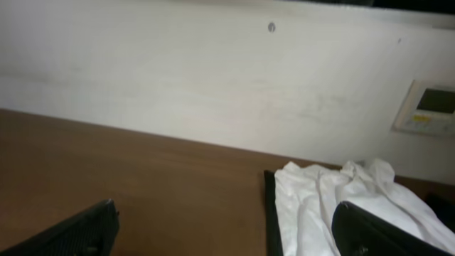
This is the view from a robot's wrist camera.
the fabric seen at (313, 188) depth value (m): 0.481
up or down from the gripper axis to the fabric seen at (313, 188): down
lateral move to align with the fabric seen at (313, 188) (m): 0.183 right
